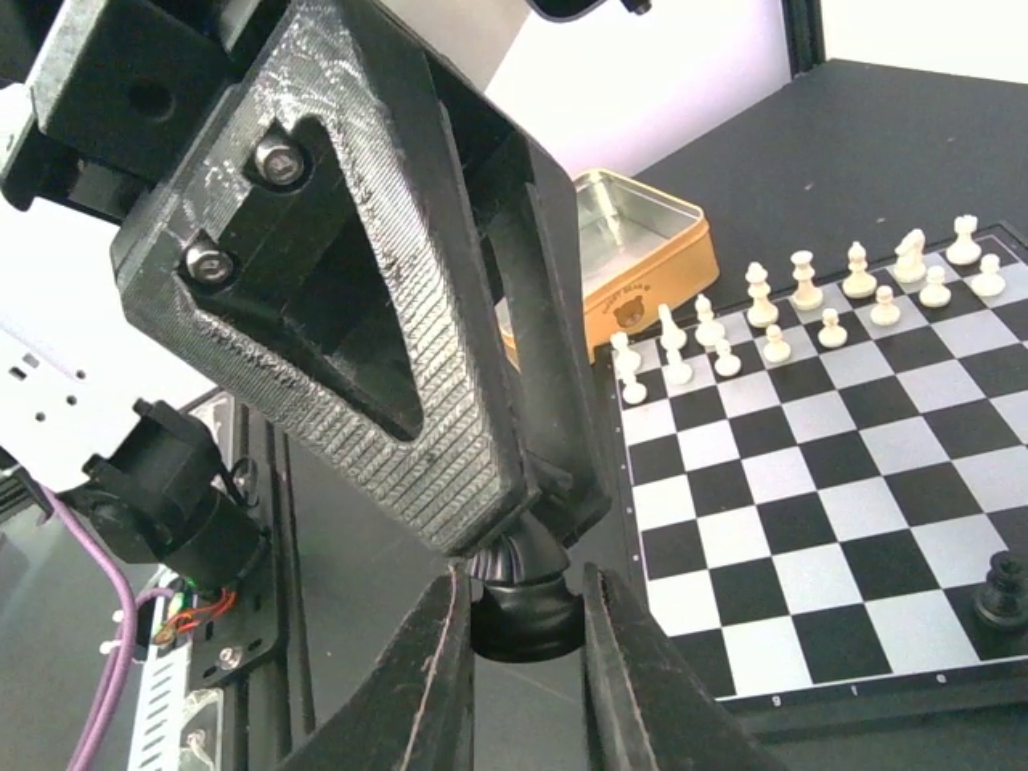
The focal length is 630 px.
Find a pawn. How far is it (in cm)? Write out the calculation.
Position in the image: (937, 296)
Edges: (935, 265), (935, 307)
Size in the image = 307 - 265 = 42 px
Actual size: about 2.6 cm
Distance from the camera = focal length * actual size / size in the image = 630 * 2.6 / 42 = 39.0 cm
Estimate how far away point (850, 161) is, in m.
0.55
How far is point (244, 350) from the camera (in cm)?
9.6
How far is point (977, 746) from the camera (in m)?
0.24
